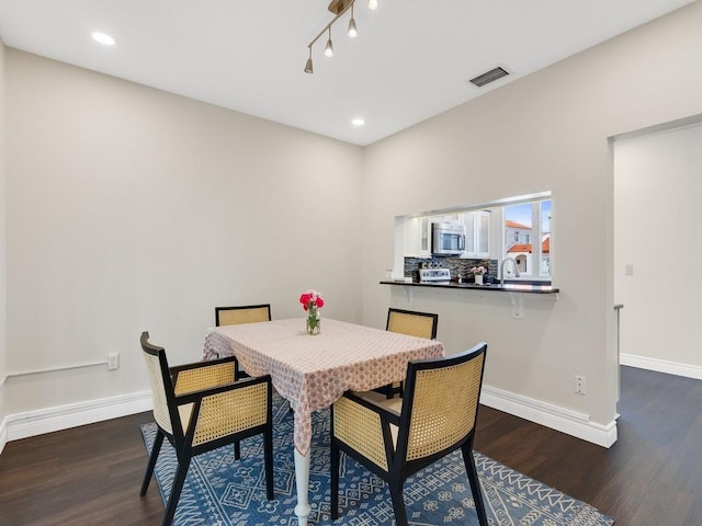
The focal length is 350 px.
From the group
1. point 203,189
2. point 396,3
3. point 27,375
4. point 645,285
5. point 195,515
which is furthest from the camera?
point 645,285

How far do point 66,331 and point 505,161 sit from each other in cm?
382

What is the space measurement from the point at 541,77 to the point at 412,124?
1.35 metres

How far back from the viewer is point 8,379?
251 cm

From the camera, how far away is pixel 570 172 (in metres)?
2.61

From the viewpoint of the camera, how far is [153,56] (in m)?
2.60

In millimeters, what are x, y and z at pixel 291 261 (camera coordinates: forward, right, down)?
(3908, -665, -18)

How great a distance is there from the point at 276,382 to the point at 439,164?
272 centimetres

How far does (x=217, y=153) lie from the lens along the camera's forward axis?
3.42 metres

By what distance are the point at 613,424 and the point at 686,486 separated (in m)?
0.52

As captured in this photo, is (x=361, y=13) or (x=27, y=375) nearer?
(x=361, y=13)

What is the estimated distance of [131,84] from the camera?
2.98 meters

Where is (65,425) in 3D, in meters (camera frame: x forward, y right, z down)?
(2.68, -2.18, 1.24)

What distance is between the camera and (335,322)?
297 centimetres

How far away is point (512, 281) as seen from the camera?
4195mm

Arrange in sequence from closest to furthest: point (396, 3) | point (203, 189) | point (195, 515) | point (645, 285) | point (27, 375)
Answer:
1. point (195, 515)
2. point (396, 3)
3. point (27, 375)
4. point (203, 189)
5. point (645, 285)

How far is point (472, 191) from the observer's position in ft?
10.8

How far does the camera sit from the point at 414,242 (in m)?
4.29

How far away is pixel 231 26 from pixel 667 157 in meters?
4.74

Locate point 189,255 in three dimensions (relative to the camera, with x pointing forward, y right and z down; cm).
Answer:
(325, -150, -7)

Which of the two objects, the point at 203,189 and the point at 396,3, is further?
the point at 203,189

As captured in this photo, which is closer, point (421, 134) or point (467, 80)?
point (467, 80)

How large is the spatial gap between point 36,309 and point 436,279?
12.2ft
